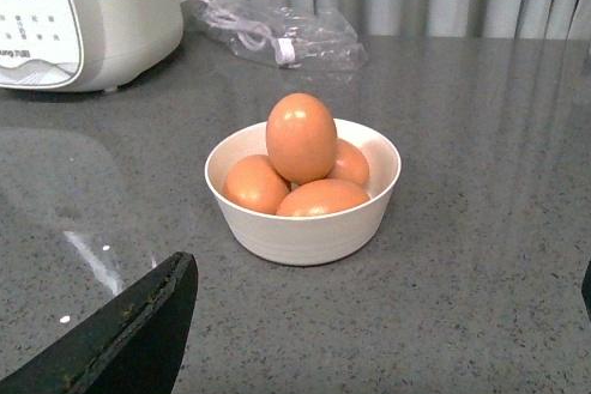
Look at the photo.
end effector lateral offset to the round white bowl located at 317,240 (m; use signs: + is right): -0.02
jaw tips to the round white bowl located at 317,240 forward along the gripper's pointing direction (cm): 13
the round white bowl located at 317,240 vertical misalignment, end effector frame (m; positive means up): -0.10
